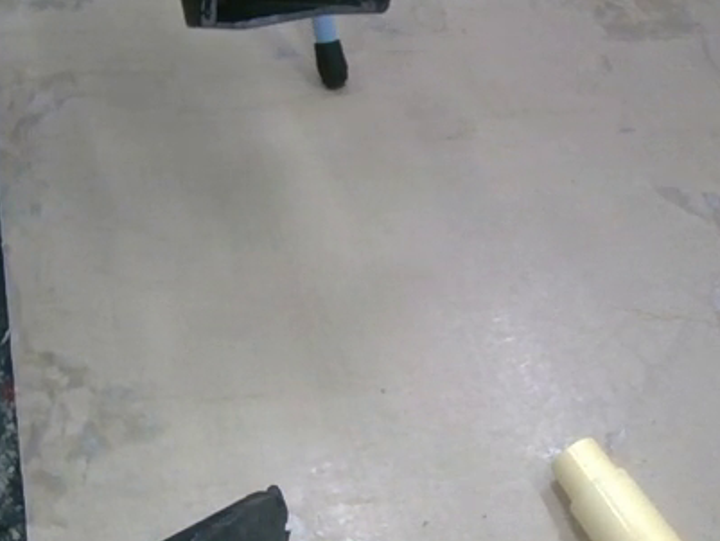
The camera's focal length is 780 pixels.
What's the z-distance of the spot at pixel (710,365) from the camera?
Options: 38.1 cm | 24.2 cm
38.1 cm
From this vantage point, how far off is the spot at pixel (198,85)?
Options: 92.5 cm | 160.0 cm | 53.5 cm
53.5 cm
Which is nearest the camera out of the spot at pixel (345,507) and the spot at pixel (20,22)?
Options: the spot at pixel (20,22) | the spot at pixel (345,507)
the spot at pixel (345,507)
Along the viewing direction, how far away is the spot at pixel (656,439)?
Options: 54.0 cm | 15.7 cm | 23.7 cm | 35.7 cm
35.7 cm
